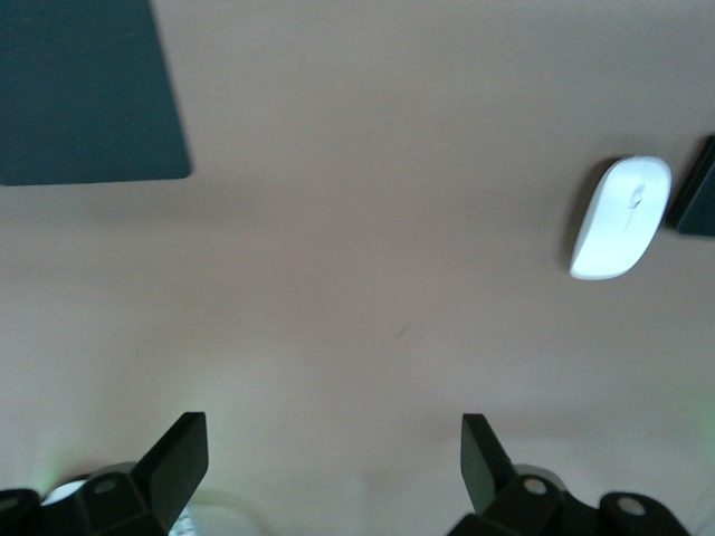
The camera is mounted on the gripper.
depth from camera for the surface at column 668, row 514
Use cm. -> It's roughly 9.5 cm from the lens.
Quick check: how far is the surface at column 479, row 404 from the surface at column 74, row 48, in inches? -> They're about 19.5 in apart.
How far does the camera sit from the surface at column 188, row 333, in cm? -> 43.1 cm, roughly.
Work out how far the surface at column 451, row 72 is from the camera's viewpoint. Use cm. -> 30.3 cm or so.
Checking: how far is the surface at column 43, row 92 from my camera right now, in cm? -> 30.2 cm or so.
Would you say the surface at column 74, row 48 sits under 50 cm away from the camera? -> Yes
